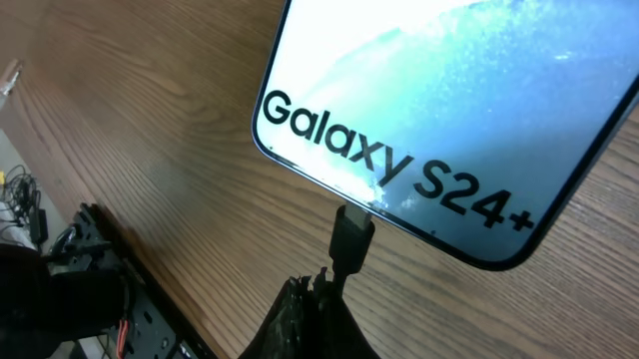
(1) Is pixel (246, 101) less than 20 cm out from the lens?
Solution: No.
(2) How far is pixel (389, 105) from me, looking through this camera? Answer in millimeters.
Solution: ~74 mm.
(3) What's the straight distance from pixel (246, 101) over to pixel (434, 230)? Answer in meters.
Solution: ~0.321 m.
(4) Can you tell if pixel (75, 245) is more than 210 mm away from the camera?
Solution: Yes.
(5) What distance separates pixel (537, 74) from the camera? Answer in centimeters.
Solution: ~6.2 cm.
